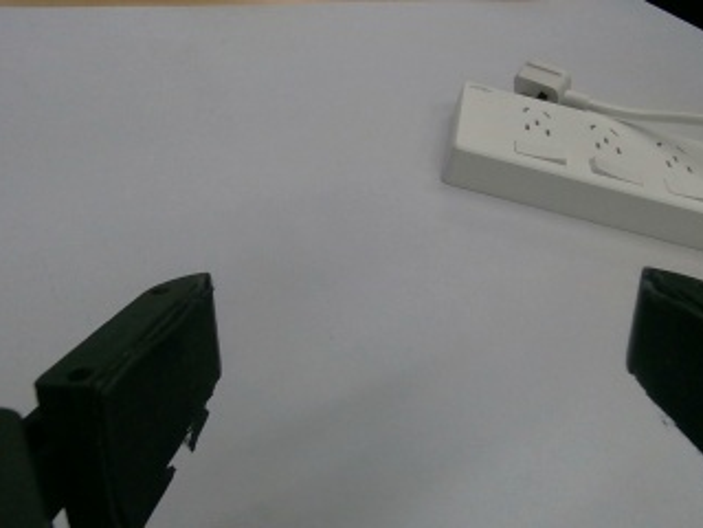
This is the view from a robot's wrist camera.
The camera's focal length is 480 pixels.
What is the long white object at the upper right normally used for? It is used to supply electricity to several devices from a single wall outlet.
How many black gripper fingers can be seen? There are two black gripper fingers in view.
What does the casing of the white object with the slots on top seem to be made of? Hard white plastic
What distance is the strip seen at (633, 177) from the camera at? 259 millimetres
